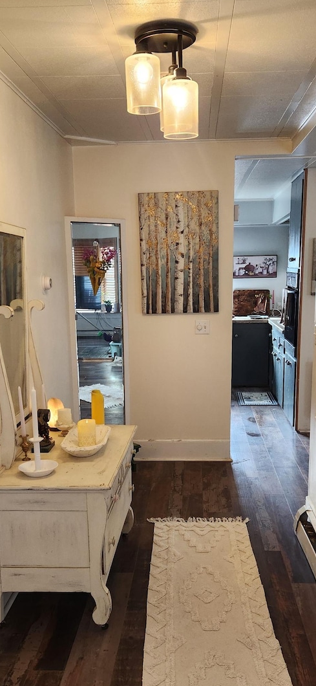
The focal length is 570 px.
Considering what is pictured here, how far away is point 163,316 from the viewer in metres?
4.43

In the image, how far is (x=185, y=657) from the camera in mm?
2186

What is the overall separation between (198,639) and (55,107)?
2.77m

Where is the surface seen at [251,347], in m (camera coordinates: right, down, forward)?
(1.13, 0.06, 7.01)

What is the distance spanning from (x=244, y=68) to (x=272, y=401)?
4326 mm

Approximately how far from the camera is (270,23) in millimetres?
2187

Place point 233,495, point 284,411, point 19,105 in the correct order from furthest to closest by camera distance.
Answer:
point 284,411 > point 233,495 > point 19,105

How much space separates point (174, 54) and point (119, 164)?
2017 mm

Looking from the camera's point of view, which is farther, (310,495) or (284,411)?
(284,411)

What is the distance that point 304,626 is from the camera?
238 centimetres

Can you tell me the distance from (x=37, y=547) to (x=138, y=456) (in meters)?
2.30

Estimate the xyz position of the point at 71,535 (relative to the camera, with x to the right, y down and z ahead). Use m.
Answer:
(-0.35, 0.77, 2.26)

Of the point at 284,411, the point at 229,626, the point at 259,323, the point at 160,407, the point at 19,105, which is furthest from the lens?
the point at 259,323

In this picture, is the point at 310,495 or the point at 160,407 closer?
the point at 310,495

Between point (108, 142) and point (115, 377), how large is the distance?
5.55ft

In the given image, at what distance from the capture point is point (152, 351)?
4473 mm

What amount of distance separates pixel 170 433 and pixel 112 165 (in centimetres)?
209

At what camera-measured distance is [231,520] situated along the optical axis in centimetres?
337

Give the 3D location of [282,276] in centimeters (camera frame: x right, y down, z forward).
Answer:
(171, -90, 801)

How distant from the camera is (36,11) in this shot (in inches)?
80.5

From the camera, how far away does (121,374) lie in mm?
4396

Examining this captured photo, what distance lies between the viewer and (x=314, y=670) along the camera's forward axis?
6.91 feet

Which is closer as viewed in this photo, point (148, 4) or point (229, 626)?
point (148, 4)
